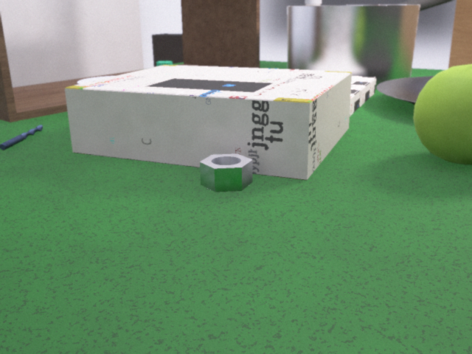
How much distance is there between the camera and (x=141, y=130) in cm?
39.7

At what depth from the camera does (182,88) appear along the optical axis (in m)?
0.397

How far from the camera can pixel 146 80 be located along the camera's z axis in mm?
446

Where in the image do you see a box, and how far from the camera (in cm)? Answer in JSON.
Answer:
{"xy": [213, 116], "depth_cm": 36.8}

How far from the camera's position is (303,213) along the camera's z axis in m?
0.301

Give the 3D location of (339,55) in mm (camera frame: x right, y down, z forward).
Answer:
(147, -172, 707)

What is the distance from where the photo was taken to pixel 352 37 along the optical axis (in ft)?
2.276

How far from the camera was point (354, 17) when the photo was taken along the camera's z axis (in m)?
0.684

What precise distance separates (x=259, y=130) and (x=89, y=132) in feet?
0.497

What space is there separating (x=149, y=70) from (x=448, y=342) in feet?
1.325

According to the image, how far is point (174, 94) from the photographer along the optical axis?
376mm

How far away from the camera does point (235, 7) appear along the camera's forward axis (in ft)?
2.829

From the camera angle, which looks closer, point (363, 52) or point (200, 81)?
point (200, 81)

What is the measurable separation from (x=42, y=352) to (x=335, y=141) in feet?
1.038

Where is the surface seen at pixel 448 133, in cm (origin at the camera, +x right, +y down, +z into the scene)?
(15.3, -3.1, 35.7)

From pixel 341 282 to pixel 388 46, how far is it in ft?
1.821

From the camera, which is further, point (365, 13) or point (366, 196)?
point (365, 13)

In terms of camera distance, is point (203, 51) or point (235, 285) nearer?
point (235, 285)
